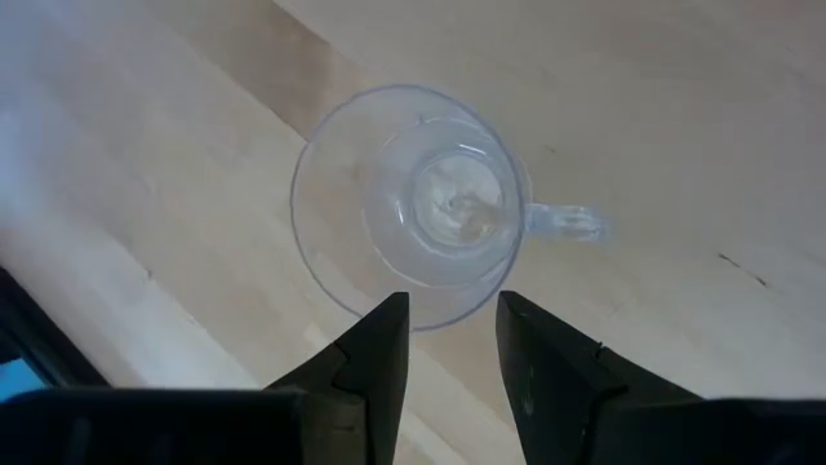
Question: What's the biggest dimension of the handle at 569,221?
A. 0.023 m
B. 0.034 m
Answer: B. 0.034 m

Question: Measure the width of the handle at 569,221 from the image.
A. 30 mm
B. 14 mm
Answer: B. 14 mm

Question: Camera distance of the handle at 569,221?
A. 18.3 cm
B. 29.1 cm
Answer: A. 18.3 cm

